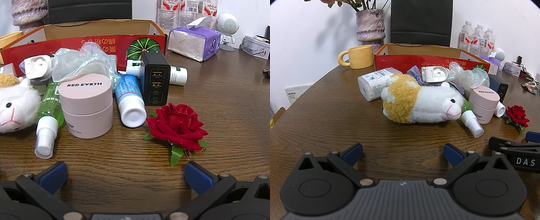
Could you figure out which of the white flip-cap at <38, 66> and the pink jar at <88, 106> is farther away?
I think the white flip-cap.
how far away is the white bottle at <177, 76> from the camera in this shot
(in mm) A rough figure will do.
About 273 millimeters.
Could you estimate how far the spot at pixel <114, 90> is from the camera? (in mm) A rough figure will do.
Depth: 227 millimeters.
Which is the far one, the spot at pixel <21, 157> or the spot at pixel <244, 137>?
The spot at pixel <244, 137> is the farther one.
Please tell me whether the spot at pixel <2, 0> or the spot at pixel <259, 102> is farther from the camera.
the spot at pixel <2, 0>
Please report how much more distance separates the camera from the spot at pixel <252, 33> than from the spot at pixel <245, 63>. (in mm) A rough figure will do.
Roughly 130 millimeters farther from the camera.
